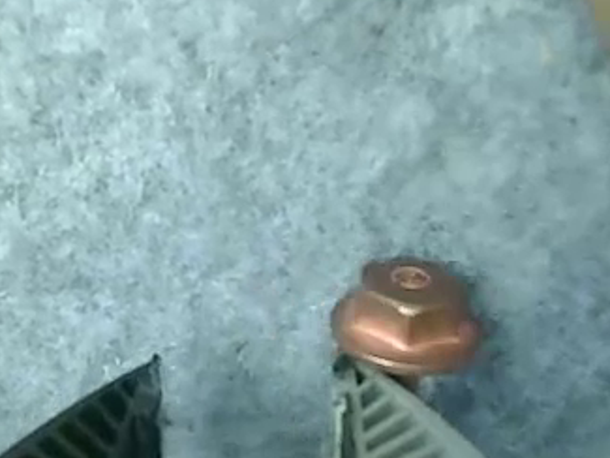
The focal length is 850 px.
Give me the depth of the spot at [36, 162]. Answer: It's roughly 115 mm from the lens.
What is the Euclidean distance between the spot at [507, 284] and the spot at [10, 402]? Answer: Somewhere around 78 mm.
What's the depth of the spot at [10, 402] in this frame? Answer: Looks like 130 mm.
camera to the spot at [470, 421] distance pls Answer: It's about 136 mm away.
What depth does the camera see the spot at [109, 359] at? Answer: Around 128 mm.
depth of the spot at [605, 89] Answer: That's 116 mm.
